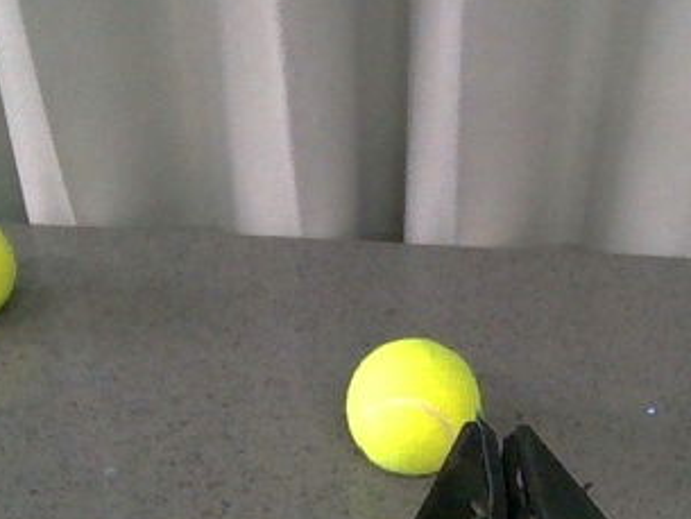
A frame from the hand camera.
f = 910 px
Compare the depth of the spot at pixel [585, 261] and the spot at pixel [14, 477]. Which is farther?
The spot at pixel [585, 261]
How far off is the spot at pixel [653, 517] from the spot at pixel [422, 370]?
About 13.5 centimeters
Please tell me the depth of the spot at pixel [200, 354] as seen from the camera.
About 55.4 centimeters
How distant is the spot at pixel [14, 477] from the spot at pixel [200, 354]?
About 12.7 centimeters
